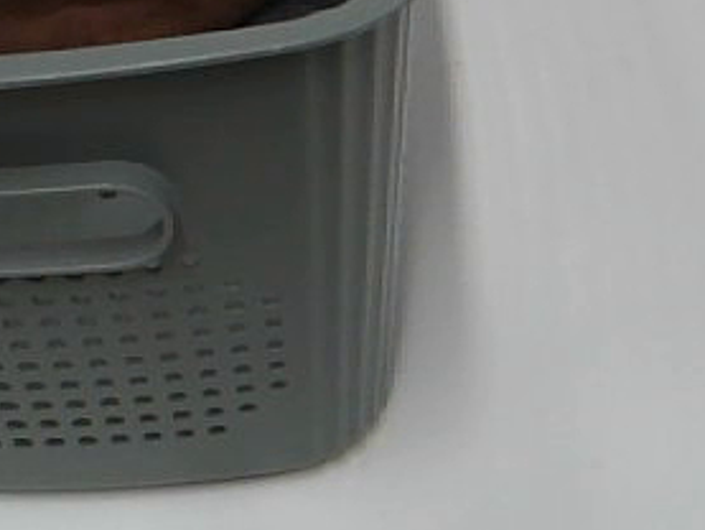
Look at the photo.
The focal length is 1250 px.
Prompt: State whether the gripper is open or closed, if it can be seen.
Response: No gripper is visible.

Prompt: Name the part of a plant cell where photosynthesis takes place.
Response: The chloroplast

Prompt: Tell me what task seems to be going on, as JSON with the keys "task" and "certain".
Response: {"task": "possibly putting items into or taking them out of a basket", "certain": false}

Prompt: Could you work out the distance between the point at (467, 465) and the point at (685, 6) in mm? Leave out the unit.
Response: 245

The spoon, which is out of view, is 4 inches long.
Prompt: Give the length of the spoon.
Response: The spoon is 4 inches long.

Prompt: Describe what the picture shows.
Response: A grey plastic basket with a handle and rows of small holes sits on a plain white surface, with something reddish-brown and dark inside it.

